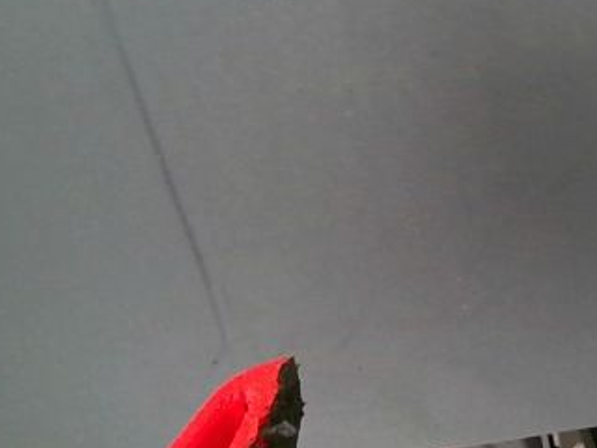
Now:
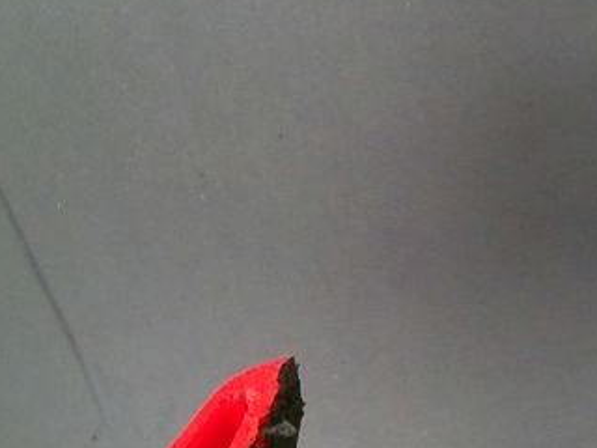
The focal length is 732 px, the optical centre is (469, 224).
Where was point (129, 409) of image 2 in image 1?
[252, 335]
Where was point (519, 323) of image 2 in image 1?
out of view
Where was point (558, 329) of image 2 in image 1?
out of view
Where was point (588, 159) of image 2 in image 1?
out of view
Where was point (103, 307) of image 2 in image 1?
[236, 227]
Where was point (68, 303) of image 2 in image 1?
[200, 222]
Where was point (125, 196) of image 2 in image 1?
[270, 112]
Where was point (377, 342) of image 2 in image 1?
[509, 273]
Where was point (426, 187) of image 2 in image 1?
[577, 113]
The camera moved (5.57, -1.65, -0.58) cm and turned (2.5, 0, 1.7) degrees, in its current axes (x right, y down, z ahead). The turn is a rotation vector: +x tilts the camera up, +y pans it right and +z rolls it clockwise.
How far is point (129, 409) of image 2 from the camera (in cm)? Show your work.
Same point in image 1: (252, 335)
Lens distortion: small
Without the rotation = (252, 335) rotated by (-2.5, 0, -1.7) degrees = (254, 374)
Shift in x = 254 − 129 = 125 px
Pixels from centre = 254 − 469 = -215 px
Depth = (focal length × move right − pixels from centre × move ahead) ÷ shift = (732 × 5.57 − (-215) × (-0.58)) ÷ 125 = (4077.24 − 124.7) ÷ 125 = 3952.54 ÷ 125 = 31.6 cm
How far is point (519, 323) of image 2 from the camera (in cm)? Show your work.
Same point in image 1: out of view, so can't triangulate
Estimated depth ≈ 30.7 cm
